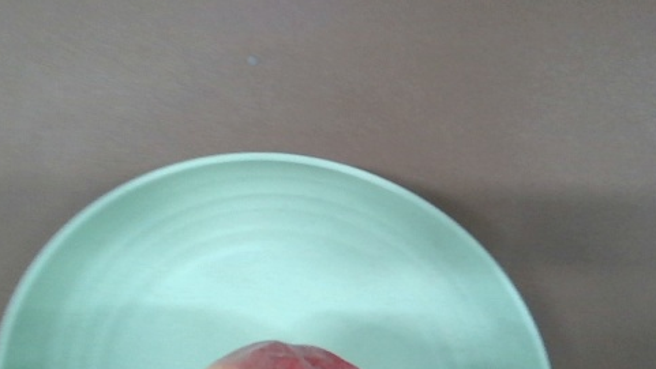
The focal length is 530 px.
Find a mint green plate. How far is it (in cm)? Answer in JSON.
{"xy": [212, 255], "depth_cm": 21.7}
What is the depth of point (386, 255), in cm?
21.1
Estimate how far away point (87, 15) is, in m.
0.207
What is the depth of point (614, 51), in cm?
20.0
